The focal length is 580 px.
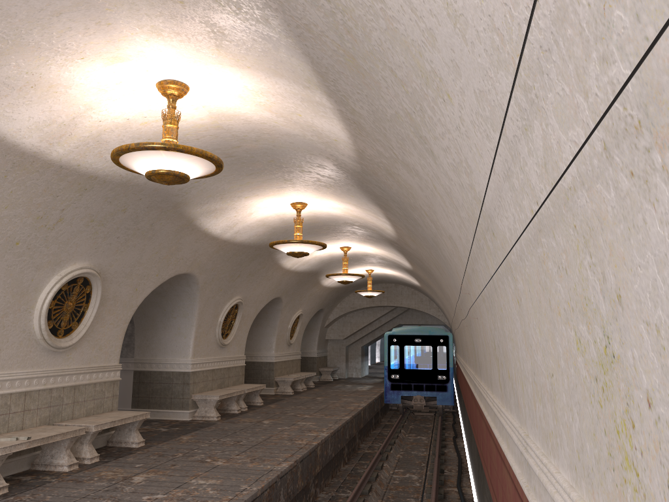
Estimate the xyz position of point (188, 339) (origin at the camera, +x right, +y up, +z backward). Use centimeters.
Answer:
(-305, -185, -1210)

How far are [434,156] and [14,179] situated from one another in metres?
4.75

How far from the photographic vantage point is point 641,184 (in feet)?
2.67

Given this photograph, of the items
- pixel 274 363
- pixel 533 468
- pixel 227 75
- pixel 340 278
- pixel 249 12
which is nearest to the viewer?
pixel 533 468

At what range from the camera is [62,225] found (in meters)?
7.07

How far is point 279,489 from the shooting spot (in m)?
7.23

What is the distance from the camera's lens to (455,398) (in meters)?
27.6

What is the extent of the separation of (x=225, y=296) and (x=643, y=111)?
12641 millimetres

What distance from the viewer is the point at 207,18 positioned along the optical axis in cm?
410

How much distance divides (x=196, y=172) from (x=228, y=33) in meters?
1.51

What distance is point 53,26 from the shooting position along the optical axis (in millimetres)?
4383

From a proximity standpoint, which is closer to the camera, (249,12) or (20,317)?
(249,12)

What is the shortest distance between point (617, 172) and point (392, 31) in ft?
5.33

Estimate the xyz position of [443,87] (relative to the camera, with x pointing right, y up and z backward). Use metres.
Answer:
(0.40, 0.59, -2.10)

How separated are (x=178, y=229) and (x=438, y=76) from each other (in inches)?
305

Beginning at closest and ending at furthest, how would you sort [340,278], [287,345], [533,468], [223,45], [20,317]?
[533,468], [223,45], [20,317], [340,278], [287,345]

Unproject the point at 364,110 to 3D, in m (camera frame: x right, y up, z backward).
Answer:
(0.21, 1.00, -4.14)

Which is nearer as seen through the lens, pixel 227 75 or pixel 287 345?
pixel 227 75

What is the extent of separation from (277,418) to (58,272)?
20.4 feet

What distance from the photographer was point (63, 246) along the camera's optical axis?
24.0 ft

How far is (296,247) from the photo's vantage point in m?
9.75

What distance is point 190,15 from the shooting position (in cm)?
413

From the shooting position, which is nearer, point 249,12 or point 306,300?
point 249,12
